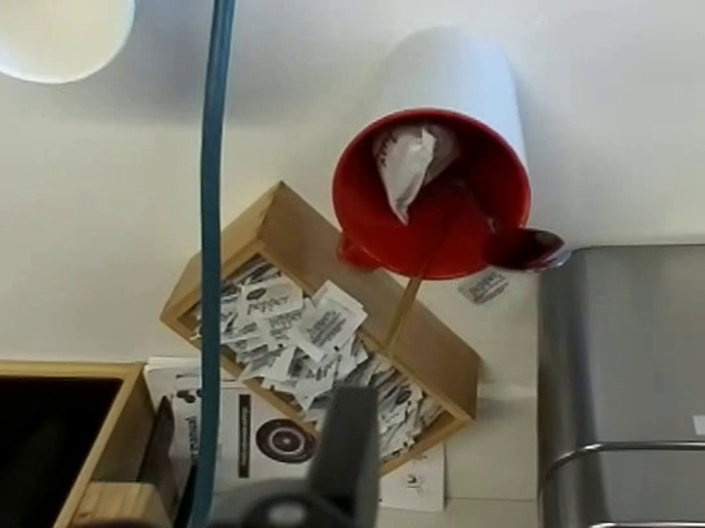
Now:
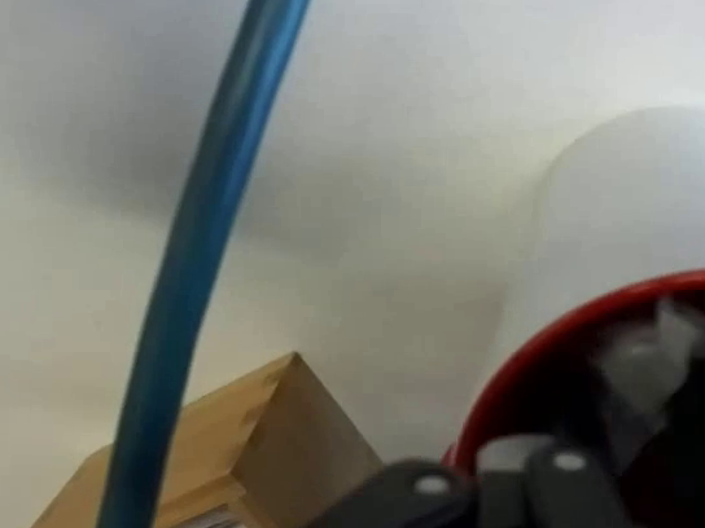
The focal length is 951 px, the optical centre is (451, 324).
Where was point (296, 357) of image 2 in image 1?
[281, 183]
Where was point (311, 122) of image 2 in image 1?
[256, 61]
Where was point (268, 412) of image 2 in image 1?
[270, 209]
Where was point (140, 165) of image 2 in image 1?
[180, 99]
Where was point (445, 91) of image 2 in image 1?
[315, 33]
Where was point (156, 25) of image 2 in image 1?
[172, 30]
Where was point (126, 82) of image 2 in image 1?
[164, 60]
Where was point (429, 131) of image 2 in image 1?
[313, 54]
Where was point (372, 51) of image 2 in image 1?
[276, 22]
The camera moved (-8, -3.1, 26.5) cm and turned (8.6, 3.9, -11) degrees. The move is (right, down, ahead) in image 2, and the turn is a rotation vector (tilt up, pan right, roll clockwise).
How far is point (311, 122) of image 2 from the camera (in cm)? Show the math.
Same point in image 1: (256, 61)
Lens distortion: small
With the camera's turn undone = (256, 61) rotated by (-8.6, -3.9, 11) degrees = (235, 169)
Shift in x = 235 - 311 = -76 px
Pixels from centre = 235 - 451 = -216 px
Depth = (focal length * move right - pixels from centre * move ahead) / shift = (951 * (-8) - (-216) * 26.5) / (-76) = (-7608 - (-5724)) / (-76) = -1884 / (-76) = 24.8 cm
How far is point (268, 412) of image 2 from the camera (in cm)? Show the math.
Same point in image 1: (270, 209)
Lens distortion: small
With the camera's turn undone = (270, 209) rotated by (-8.6, -3.9, 11) degrees = (216, 312)
Shift in y = 312 - 412 = -100 px
Pixels from centre = 312 - 324 = -12 px
Depth = (focal length * move down - pixels from centre * move ahead) / shift = (951 * (-3.1) - (-12) * 26.5) / (-100) = (-2948.1 - (-318)) / (-100) = -2630.1 / (-100) = 26.3 cm
